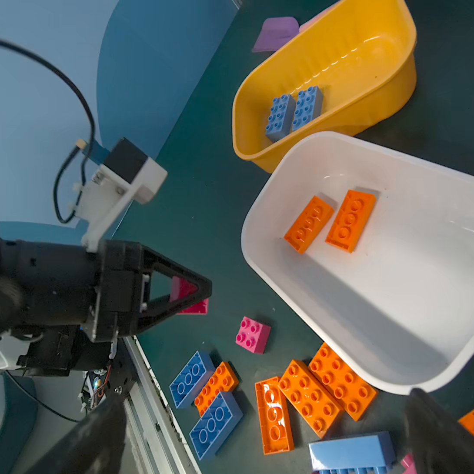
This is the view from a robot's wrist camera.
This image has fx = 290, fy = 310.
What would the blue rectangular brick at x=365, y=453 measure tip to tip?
Approx. 6.8 cm
